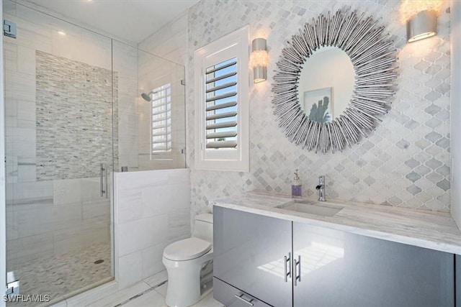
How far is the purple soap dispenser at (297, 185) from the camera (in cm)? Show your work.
Opposite edges: (296, 169), (296, 198)
True size ≈ 21.5 cm
Size in the image = 198 - 169 = 29 px
Focal length ≈ 230 px
Distance = focal length * true size / size in the image = 230 * 21.5 / 29 = 170.5 cm
